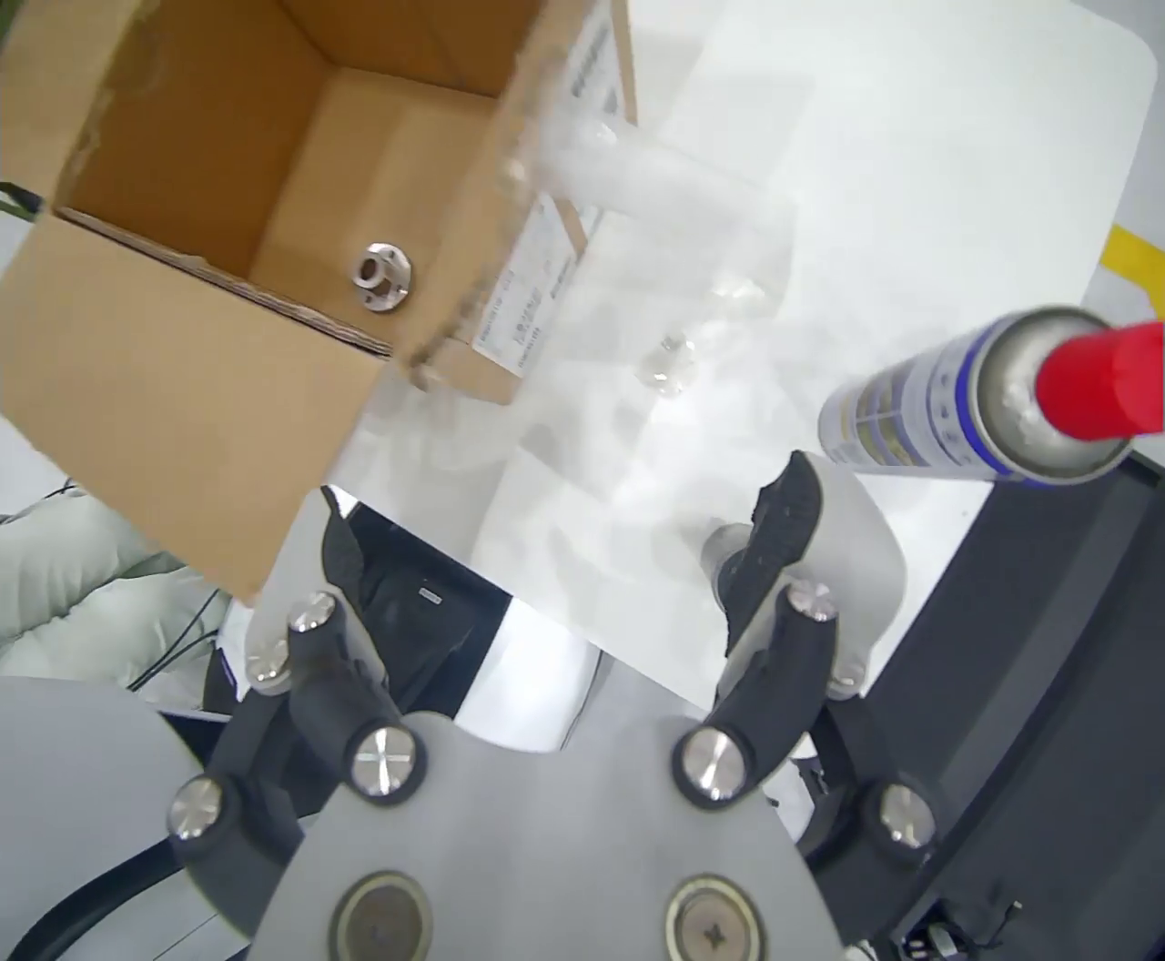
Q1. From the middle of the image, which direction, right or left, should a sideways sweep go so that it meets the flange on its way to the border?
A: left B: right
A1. A

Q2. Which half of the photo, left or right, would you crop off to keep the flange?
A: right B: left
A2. A

